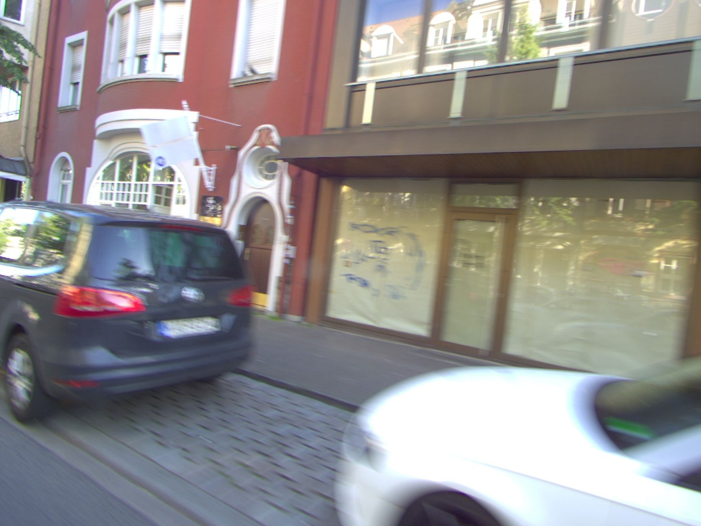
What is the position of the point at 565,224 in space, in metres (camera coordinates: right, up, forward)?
(3.10, 0.54, 6.15)

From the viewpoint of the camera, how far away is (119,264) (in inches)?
129

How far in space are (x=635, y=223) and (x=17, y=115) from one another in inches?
791

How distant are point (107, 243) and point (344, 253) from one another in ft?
17.0

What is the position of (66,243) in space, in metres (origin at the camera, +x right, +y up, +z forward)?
(-2.06, 0.13, 3.21)

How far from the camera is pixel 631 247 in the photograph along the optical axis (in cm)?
570

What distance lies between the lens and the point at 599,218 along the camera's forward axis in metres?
5.91

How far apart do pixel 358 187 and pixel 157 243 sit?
5.07 m

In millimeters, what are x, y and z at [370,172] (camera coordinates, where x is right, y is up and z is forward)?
(355, 1517, 7587)

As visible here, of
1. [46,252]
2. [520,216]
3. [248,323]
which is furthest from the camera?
[520,216]

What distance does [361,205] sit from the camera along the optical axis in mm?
8051

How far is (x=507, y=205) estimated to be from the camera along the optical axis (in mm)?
6582

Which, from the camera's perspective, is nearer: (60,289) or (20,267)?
(60,289)

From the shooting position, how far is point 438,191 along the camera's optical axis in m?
7.25

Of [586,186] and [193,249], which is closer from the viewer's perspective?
[193,249]

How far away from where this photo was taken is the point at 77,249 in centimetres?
319

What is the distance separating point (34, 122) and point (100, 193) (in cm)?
516

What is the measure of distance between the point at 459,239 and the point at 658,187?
108 inches

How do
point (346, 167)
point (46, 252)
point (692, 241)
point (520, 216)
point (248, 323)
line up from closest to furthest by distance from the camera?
point (46, 252) < point (248, 323) < point (692, 241) < point (520, 216) < point (346, 167)

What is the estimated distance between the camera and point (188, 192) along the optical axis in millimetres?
10657

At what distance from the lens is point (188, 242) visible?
3.76 meters

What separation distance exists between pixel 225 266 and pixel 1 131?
18.2 metres

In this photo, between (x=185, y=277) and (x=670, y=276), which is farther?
(x=670, y=276)
